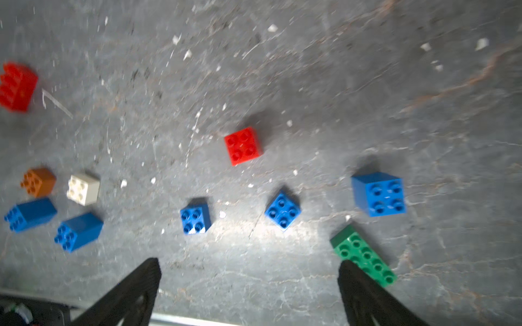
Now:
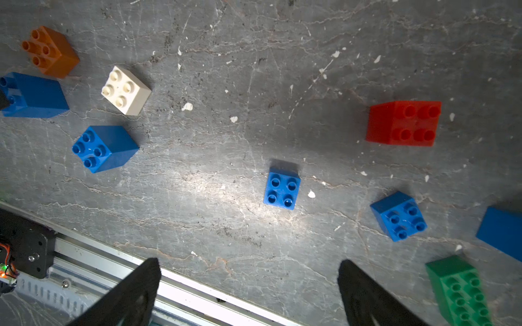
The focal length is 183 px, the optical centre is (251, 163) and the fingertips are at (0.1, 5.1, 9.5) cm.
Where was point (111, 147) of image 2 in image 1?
[77, 231]
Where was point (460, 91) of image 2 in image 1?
[285, 104]
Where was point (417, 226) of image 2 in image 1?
[290, 213]
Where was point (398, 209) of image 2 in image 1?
[275, 205]
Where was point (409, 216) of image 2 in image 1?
[283, 208]
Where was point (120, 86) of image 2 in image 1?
[76, 188]
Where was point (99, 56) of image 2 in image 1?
[66, 172]
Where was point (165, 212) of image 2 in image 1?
[132, 264]
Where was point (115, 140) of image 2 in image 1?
[81, 225]
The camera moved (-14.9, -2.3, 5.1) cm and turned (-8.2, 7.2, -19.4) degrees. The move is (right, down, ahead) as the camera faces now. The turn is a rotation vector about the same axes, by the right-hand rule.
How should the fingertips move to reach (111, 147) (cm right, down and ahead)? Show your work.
Match in image 1: (77, 231)
Lens distortion: small
Without the rotation = (77, 231) rotated by (8.2, -7.2, 19.4) degrees = (21, 138)
Disparity in x = 21 - 111 = -90 px
Pixels from centre = 21 - 251 = -230 px
Depth = (focal length * move right - pixels from centre * move ahead) / disparity = (183 * (-14.9) - (-230) * 5.1) / (-90) = (-2726.7 - (-1173)) / (-90) = -1553.7 / (-90) = 17.3 cm
Right of the camera = (x - centre x) * depth / focal length = (111 - 251) * 17.3 / 183 = -13.2 cm
Down from the camera = (y - centre y) * depth / focal length = (147 - 163) * 17.3 / 183 = -1.5 cm
From the fingertips = (right, down, depth) - fingertips = (-13.2, -1.5, 17.3) - (0.1, 5.1, 9.5) = (-13.3, -6.6, 7.8) cm
Would the fingertips close on that exact spot? no
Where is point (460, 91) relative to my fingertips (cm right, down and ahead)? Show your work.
Match in image 1: (285, 104)
Lens distortion: small
Without the rotation = (285, 104) rotated by (8.2, -7.2, 19.4) degrees = (286, 87)
Disparity in x = 286 - 460 = -174 px
Pixels from centre = 286 - 251 = 35 px
Depth = (focal length * move right - pixels from centre * move ahead) / disparity = (183 * (-14.9) - 35 * 5.1) / (-174) = (-2726.7 - 178.5) / (-174) = -2905.2 / (-174) = 16.7 cm
Right of the camera ≈ 19.1 cm
Down from the camera ≈ -6.1 cm
From the fingertips = (right, down, depth) - fingertips = (19.1, -6.1, 16.7) - (0.1, 5.1, 9.5) = (19.0, -11.2, 7.2) cm
Would the fingertips close on that exact spot? no
